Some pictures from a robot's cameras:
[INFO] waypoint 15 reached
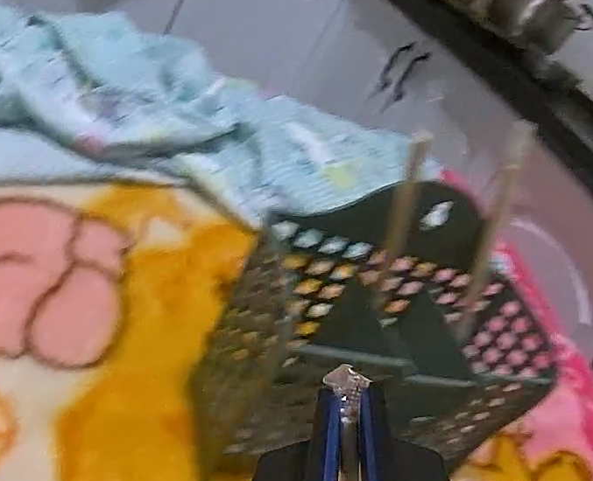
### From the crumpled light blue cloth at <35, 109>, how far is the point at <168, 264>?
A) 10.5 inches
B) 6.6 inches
B) 6.6 inches

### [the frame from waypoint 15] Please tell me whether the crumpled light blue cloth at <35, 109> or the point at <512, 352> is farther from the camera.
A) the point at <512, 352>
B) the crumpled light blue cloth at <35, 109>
B) the crumpled light blue cloth at <35, 109>

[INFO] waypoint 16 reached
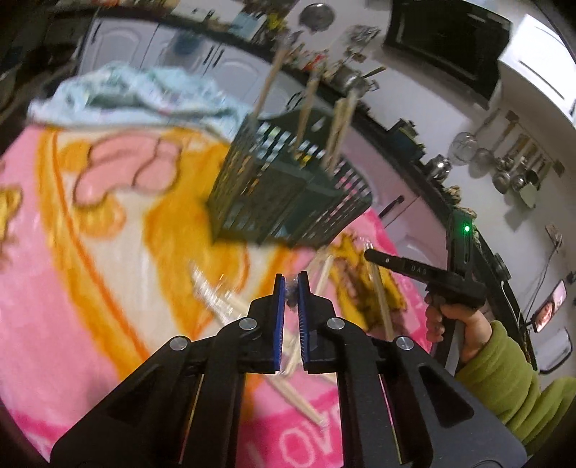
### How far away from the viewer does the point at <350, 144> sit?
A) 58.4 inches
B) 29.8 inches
B) 29.8 inches

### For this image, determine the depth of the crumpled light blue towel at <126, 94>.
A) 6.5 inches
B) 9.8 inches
B) 9.8 inches

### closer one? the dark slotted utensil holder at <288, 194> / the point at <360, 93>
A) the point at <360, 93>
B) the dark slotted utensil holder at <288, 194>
B) the dark slotted utensil holder at <288, 194>

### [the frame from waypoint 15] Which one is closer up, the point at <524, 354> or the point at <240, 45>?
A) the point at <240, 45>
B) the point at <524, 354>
B) the point at <524, 354>

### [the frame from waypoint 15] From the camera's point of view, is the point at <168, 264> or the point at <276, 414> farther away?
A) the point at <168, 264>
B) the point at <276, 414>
A) the point at <168, 264>

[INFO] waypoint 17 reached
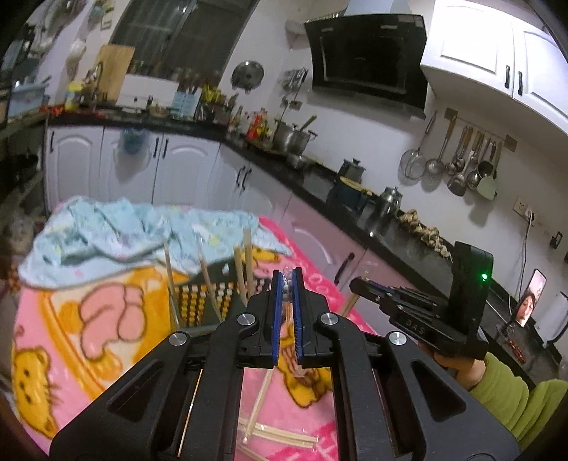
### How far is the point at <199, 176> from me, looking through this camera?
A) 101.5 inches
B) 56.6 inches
B) 56.6 inches

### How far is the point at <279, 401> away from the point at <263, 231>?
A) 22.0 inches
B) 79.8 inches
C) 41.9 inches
A) 22.0 inches

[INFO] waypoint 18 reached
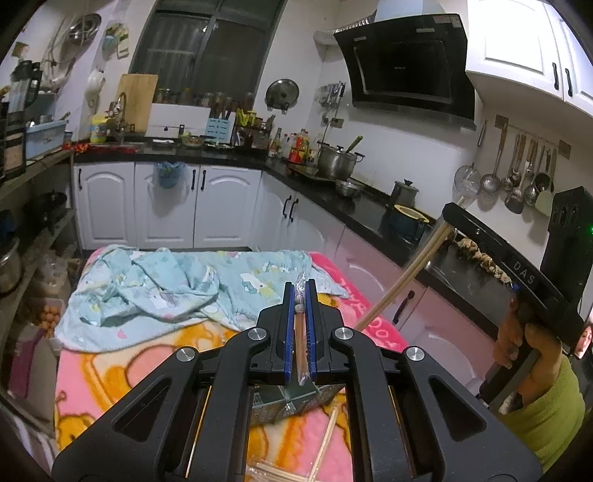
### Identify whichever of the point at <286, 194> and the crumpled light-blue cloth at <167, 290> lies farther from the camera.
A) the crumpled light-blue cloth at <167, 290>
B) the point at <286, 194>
B) the point at <286, 194>

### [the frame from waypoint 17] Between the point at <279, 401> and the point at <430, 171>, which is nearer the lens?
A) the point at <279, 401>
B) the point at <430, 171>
A) the point at <279, 401>

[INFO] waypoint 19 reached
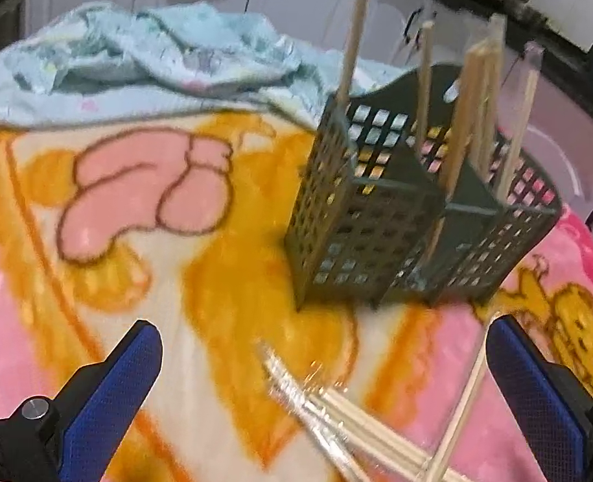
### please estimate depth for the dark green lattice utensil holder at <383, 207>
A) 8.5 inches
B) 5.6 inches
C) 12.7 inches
A) 8.5 inches

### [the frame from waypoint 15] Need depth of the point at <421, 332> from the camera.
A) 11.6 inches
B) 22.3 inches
A) 11.6 inches

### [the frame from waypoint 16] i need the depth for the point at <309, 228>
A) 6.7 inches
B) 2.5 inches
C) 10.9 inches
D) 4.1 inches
C) 10.9 inches

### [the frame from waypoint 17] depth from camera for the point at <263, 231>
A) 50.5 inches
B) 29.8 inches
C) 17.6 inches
B) 29.8 inches

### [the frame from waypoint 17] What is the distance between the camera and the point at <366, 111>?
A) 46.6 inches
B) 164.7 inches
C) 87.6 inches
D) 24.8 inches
A) 46.6 inches

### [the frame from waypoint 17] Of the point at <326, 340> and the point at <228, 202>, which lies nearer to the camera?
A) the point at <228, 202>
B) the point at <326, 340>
B) the point at <326, 340>

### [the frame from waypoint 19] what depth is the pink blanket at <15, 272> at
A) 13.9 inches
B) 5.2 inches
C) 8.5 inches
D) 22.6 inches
C) 8.5 inches

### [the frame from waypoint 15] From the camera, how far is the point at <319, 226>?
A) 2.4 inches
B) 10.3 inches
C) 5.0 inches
B) 10.3 inches

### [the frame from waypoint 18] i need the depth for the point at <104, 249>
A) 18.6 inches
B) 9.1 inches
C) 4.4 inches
A) 18.6 inches

